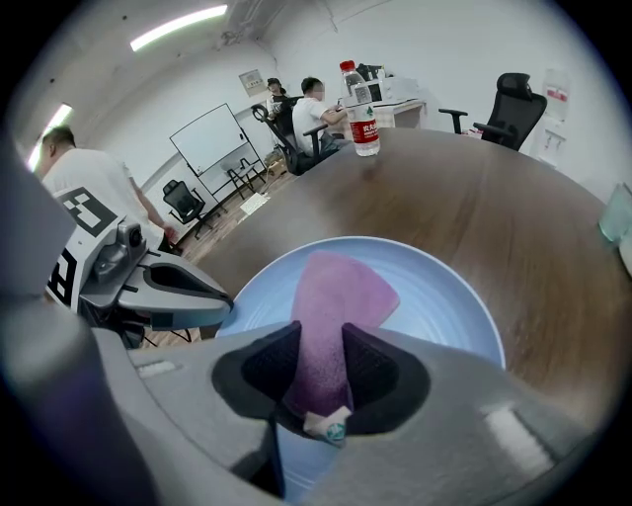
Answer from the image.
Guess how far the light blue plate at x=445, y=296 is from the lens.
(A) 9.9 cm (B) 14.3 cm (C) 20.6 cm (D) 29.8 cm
(A)
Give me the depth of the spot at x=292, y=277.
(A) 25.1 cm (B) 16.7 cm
(B)
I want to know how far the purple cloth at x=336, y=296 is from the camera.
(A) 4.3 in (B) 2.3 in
(A)
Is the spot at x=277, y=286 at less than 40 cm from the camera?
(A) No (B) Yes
(B)
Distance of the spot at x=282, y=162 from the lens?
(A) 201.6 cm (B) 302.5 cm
(B)
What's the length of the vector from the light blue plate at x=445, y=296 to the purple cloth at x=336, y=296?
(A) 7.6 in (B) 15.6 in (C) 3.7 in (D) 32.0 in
(C)
